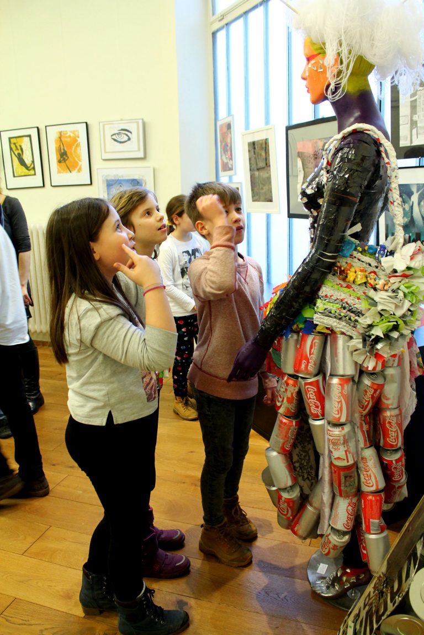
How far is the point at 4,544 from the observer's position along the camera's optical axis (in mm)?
2014

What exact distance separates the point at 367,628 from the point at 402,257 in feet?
2.75

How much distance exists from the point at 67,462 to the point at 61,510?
1.44 feet

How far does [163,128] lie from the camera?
12.8 feet

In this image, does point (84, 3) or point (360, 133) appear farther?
point (84, 3)

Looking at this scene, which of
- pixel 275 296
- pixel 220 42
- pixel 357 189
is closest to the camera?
pixel 357 189

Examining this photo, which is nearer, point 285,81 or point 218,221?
point 218,221

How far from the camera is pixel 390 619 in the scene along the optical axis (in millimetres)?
808

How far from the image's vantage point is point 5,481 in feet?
7.34

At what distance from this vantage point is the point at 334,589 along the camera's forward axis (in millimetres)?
1633

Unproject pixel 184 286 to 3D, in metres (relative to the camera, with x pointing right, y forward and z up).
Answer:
(-0.17, 3.04, 0.19)

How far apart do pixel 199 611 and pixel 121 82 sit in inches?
150

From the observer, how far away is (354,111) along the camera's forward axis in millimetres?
1354

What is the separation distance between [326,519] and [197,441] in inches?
58.1

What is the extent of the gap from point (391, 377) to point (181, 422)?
1990 millimetres

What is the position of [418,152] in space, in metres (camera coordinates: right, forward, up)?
(0.81, 1.91, 0.65)

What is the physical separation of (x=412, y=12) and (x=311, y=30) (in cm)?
26

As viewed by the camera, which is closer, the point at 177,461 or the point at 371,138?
the point at 371,138

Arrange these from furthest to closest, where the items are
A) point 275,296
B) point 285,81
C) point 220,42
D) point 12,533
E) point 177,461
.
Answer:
1. point 220,42
2. point 285,81
3. point 177,461
4. point 12,533
5. point 275,296

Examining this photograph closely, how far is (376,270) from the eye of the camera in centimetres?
129

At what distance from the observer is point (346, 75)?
1.32m

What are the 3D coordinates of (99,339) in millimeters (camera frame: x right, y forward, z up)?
(-287, 1246, -57)

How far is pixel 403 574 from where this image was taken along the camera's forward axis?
843mm
